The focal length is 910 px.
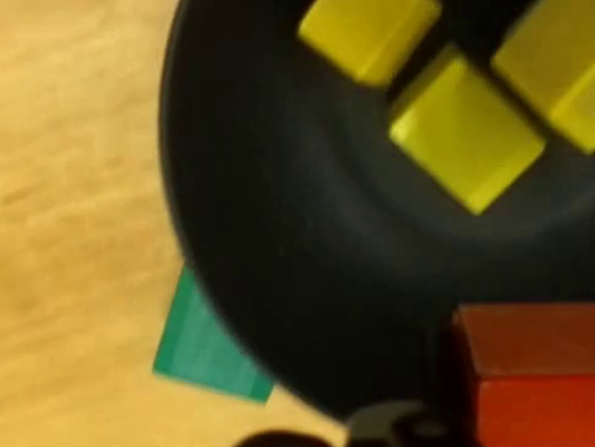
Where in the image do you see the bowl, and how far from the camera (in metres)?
(313, 244), 0.270 metres

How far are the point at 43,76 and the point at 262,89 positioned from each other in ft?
0.221

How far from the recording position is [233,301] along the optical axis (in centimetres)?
23.4

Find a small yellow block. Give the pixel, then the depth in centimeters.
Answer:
[369, 14], 23.4 centimeters

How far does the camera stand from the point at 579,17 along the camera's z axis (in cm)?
22.7

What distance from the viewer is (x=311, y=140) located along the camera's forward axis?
10.68 inches

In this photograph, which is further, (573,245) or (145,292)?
(145,292)

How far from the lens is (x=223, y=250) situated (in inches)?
9.22

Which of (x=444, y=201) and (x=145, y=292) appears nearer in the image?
(x=444, y=201)

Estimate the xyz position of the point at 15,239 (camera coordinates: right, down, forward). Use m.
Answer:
(-0.087, 0.006, 0.299)

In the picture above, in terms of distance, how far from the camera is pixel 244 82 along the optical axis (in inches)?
9.61

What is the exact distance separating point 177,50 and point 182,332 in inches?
3.99

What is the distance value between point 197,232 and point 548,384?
10.9 cm

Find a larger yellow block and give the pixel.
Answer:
(591,46)

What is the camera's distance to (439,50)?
265mm

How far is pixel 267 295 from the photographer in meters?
0.246

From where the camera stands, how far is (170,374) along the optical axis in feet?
0.927

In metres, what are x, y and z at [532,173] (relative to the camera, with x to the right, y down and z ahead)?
(0.073, -0.015, 0.276)

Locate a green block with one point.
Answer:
[214,343]

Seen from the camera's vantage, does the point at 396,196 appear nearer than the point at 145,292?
Yes

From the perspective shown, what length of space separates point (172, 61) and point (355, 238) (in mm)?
96
